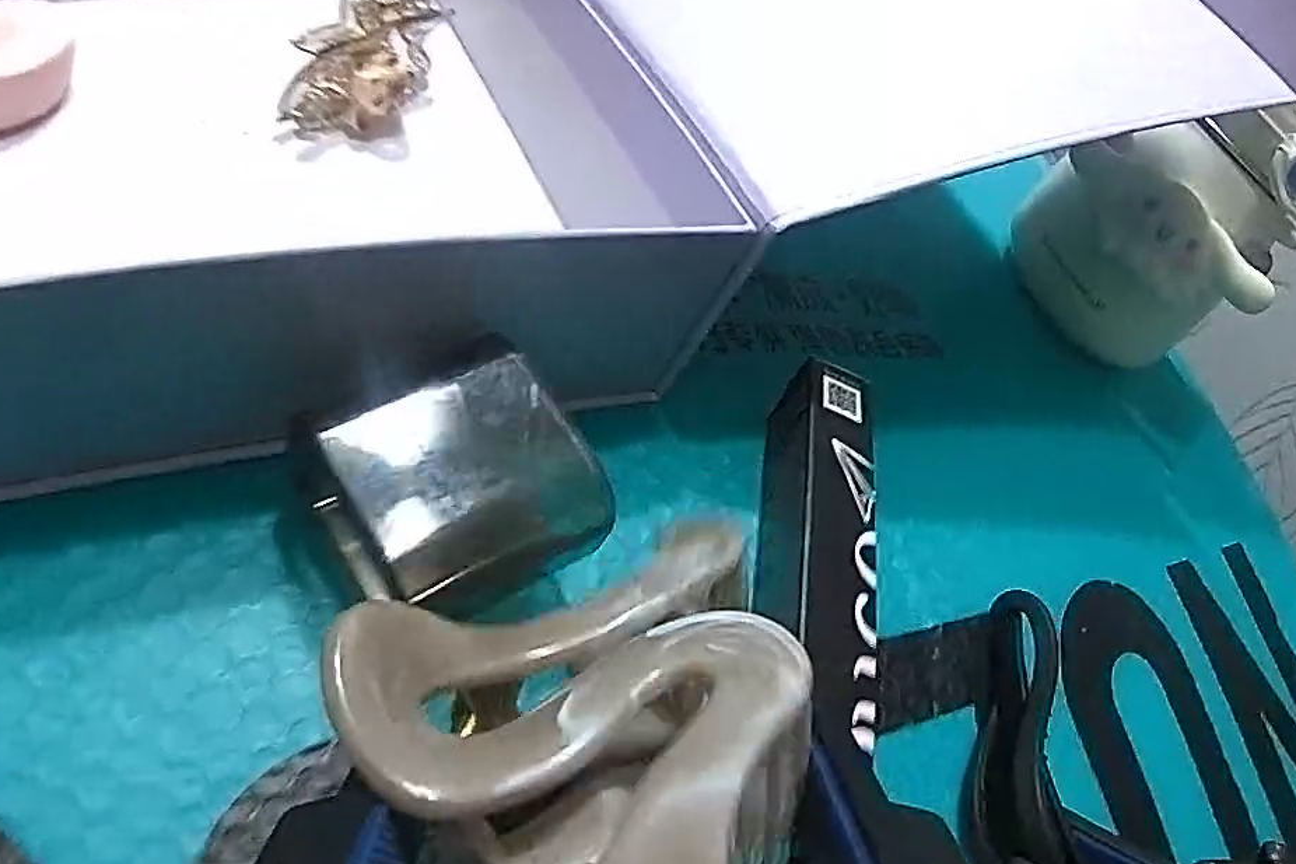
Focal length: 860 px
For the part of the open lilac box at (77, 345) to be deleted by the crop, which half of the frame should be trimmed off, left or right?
Left.
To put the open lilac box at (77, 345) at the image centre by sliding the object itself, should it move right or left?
Right.
